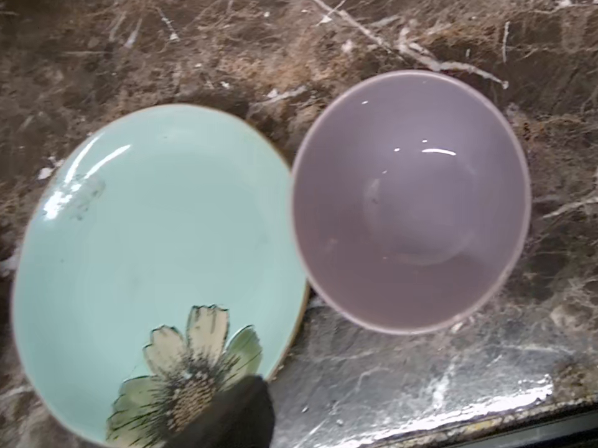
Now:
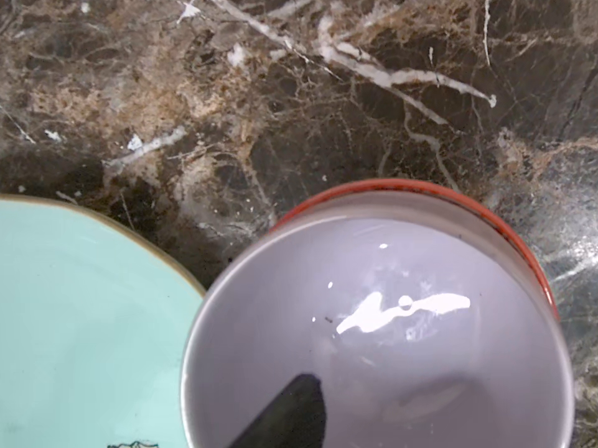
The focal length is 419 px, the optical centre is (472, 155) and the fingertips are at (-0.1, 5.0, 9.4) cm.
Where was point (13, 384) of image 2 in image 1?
[145, 249]
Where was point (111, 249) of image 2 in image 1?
[245, 147]
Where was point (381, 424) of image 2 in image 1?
[396, 260]
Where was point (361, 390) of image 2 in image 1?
[388, 238]
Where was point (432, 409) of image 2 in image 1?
[432, 262]
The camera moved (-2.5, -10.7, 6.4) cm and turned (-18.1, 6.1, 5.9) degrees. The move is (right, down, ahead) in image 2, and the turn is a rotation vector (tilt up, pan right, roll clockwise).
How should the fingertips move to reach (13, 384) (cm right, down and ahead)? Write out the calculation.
Same point in image 1: (145, 249)
Lens distortion: small
Corrected for the turn = (145, 249) rotated by (18.1, -6.1, -5.9) degrees = (85, 155)
Disparity in y = 155 - 384 = -229 px
Pixels from centre = 155 - 155 = 0 px
Depth = (focal length * move down - pixels from centre * move ahead) / disparity = (419 * (-10.7) - 0 * 6.4) / (-229) = (-4483.3 - 0) / (-229) = -4483.3 / (-229) = 19.6 cm
Right of the camera: about -21.6 cm
Down from the camera: about 10.1 cm
From the fingertips = (right, down, depth) - fingertips = (-21.6, 10.1, 19.6) - (-0.1, 5.0, 9.4) = (-21.5, 5.1, 10.2) cm
Between the fingers? no
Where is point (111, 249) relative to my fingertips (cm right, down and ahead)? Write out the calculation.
Same point in image 1: (245, 147)
Lens distortion: small
Corrected for the turn = (245, 147) rotated by (18.1, -6.1, -5.9) degrees = (163, 33)
Disparity in y = 33 - 249 = -216 px
Pixels from centre = 33 - 155 = -122 px
Depth = (focal length * move down - pixels from centre * move ahead) / disparity = (419 * (-10.7) - (-122) * 6.4) / (-216) = (-4483.3 - (-780.8)) / (-216) = -3702.5 / (-216) = 17.1 cm
Right of the camera: about -14.8 cm
Down from the camera: about 3.6 cm
From the fingertips = (right, down, depth) - fingertips = (-14.8, 3.6, 17.1) - (-0.1, 5.0, 9.4) = (-14.7, -1.4, 7.7) cm
Between the fingers? no
